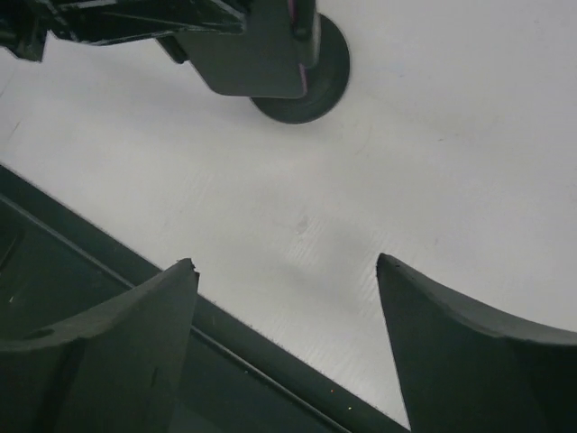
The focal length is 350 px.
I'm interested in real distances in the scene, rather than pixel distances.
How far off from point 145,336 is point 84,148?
0.378 m

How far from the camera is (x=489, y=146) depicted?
1.120 feet

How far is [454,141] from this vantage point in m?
0.346

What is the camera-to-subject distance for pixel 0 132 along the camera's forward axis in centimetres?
41.3

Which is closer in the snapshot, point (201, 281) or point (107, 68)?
point (201, 281)

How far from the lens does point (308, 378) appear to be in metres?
0.345

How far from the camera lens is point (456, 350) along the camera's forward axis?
7.8cm

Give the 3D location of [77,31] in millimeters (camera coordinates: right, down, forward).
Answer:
(-98, -87, 160)

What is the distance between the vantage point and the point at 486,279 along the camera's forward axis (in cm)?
33.0

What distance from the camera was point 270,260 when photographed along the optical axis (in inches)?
14.12

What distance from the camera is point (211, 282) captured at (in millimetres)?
365

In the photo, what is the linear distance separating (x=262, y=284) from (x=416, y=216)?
16.6 centimetres

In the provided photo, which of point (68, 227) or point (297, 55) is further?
point (68, 227)

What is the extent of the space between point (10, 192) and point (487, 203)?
20.67 inches

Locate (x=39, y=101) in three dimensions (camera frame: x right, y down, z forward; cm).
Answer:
(-29.5, -14.1, 41.0)

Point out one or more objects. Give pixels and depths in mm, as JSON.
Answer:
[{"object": "phone", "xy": [262, 59], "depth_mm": 210}]

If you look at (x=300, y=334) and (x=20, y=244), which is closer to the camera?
(x=300, y=334)

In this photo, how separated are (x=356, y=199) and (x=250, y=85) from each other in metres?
0.163
